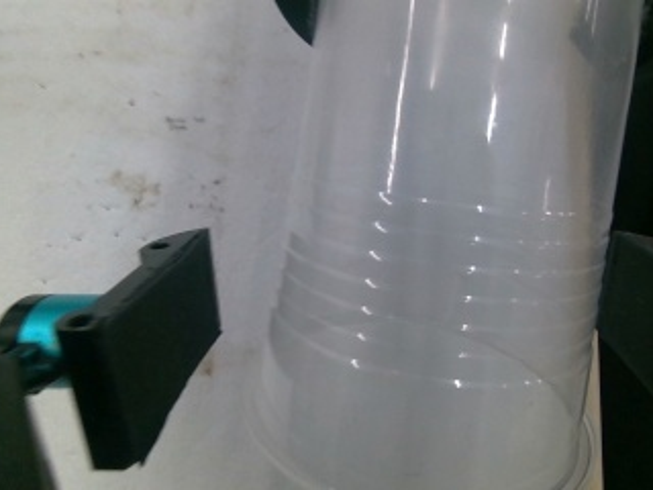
the surface at (x=98, y=190) distance from viewpoint	18.6cm
the surface at (x=245, y=278) depth from viewpoint	17.6cm
measured distance the surface at (x=7, y=152) to the surface at (x=245, y=278)	11.1cm
depth of the surface at (x=131, y=233)	18.2cm
depth at the surface at (x=70, y=168)	18.8cm
sensor-to-surface at (x=7, y=152) distance	19.1cm
the surface at (x=235, y=237) distance to camera	17.9cm
the surface at (x=288, y=219) camera range	17.6cm
